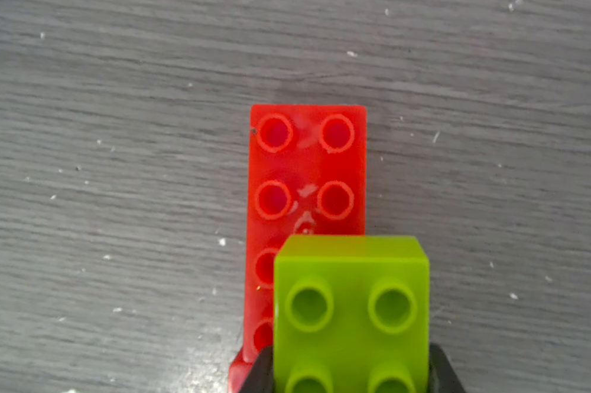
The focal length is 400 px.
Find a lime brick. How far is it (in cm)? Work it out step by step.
Pixel: (353, 284)
Endpoints: (273, 362), (427, 362)
Size in pixels = 427 − 273 = 154 px
Real size ≈ 2.7 cm
Depth = focal length × real size / size in pixels = 400 × 2.7 / 154 = 7.0 cm
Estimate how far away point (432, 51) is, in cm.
12.5
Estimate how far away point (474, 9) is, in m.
0.126
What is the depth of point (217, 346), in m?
0.119
